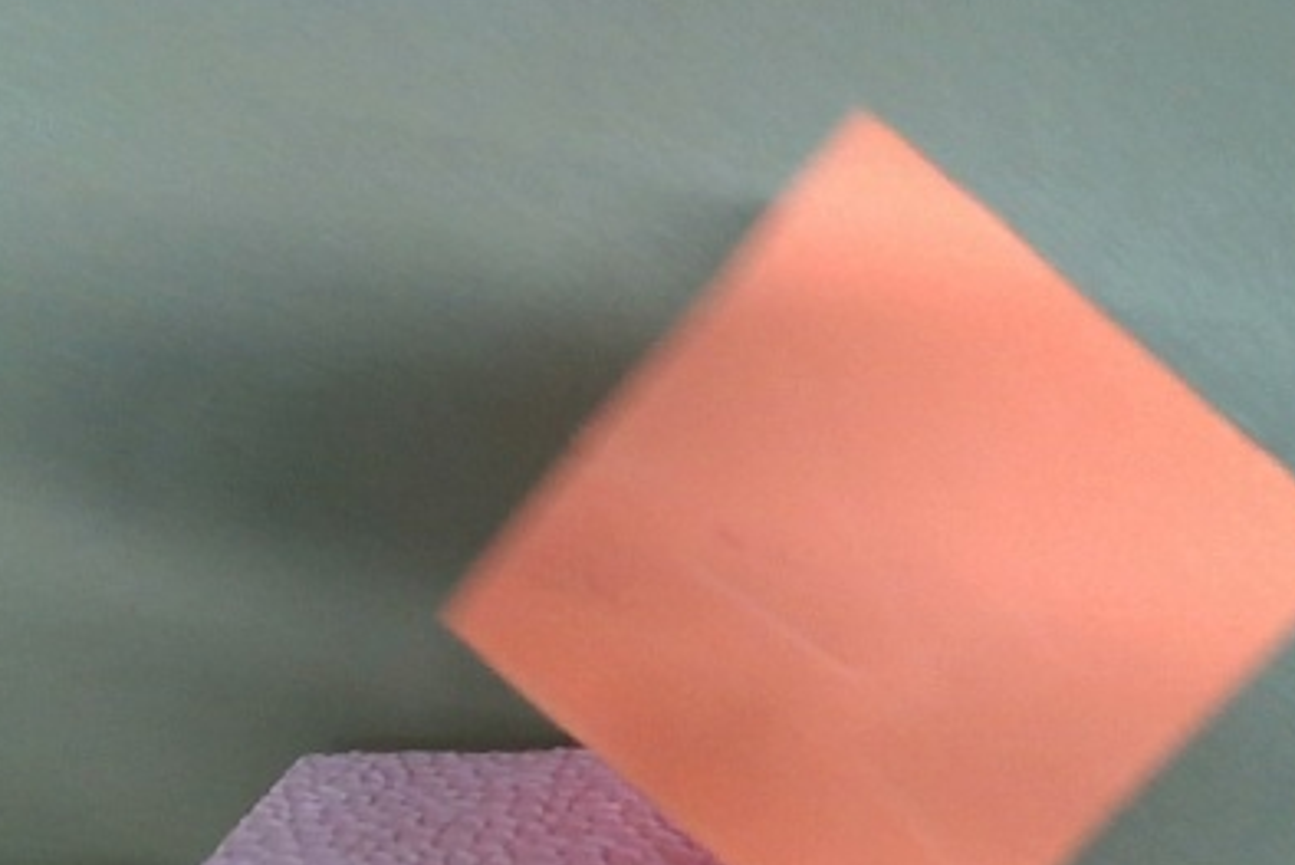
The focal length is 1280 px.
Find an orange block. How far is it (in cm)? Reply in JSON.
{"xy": [902, 560], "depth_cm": 11.1}
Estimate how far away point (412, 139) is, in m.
0.175
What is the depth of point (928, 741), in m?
0.111
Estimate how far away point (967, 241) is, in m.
0.109
